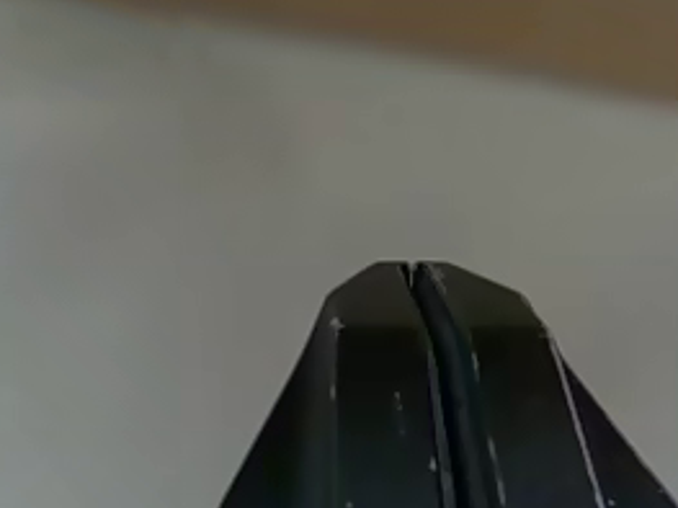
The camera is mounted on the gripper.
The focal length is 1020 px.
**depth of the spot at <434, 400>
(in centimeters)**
Roughly 7.0cm.

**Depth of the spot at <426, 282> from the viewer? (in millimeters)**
Roughly 84mm.

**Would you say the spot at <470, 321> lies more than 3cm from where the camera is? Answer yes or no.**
Yes.

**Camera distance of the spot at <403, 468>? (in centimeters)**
Roughly 6.5cm.

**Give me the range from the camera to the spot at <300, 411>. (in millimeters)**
Roughly 74mm.

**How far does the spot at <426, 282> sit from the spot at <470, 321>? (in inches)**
Roughly 0.4in.

